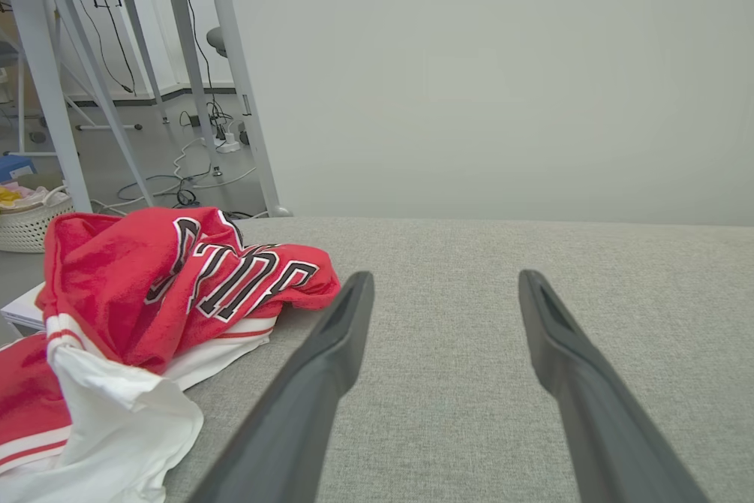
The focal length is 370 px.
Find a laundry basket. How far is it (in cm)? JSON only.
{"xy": [31, 220], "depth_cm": 95.0}
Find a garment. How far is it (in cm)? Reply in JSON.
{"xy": [162, 297], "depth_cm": 23.0}
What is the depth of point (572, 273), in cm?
35.2
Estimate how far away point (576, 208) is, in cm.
69.4
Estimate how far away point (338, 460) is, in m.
0.211
